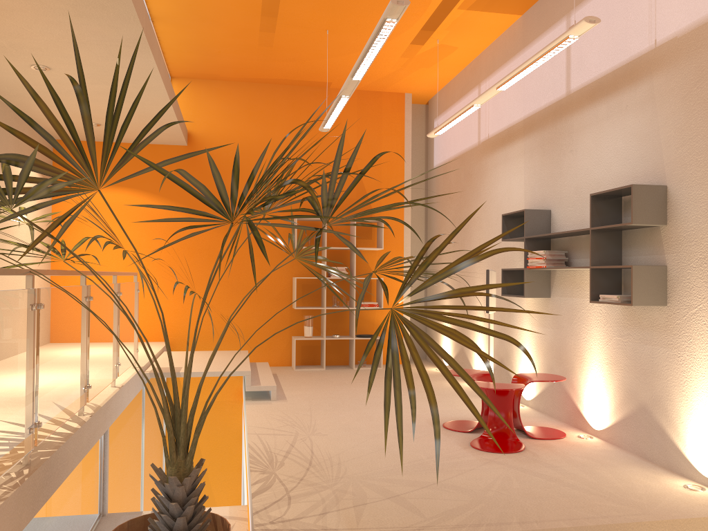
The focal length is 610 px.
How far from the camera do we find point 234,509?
4.40 meters

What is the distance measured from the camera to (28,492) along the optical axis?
264 cm

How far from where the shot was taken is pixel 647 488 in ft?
11.8

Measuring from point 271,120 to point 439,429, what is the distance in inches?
274

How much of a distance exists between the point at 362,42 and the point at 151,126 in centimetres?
485

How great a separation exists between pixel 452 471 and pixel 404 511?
0.77 metres

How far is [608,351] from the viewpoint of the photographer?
462 centimetres

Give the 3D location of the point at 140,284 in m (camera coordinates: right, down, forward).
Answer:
(-2.79, 0.25, 8.01)

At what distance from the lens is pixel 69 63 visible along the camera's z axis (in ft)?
16.5

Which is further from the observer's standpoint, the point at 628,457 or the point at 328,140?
the point at 328,140

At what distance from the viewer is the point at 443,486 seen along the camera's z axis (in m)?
3.61

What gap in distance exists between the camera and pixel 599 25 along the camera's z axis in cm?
479

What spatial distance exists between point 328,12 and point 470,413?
4107 mm

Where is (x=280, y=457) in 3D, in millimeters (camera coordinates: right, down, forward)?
(-499, 1300, 4156)

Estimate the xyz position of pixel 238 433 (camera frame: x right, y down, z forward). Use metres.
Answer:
(-1.54, 2.25, 8.22)

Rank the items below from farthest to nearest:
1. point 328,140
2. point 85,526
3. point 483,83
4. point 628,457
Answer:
point 328,140, point 483,83, point 628,457, point 85,526

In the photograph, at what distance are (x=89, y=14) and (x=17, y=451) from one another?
113 inches

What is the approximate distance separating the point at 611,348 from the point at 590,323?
0.32 m

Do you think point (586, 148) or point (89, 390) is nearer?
point (89, 390)

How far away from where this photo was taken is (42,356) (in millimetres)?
2918

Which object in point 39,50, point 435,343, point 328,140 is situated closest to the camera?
point 435,343

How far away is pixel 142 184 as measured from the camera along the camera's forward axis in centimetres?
803

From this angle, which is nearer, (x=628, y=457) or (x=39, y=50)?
(x=628, y=457)
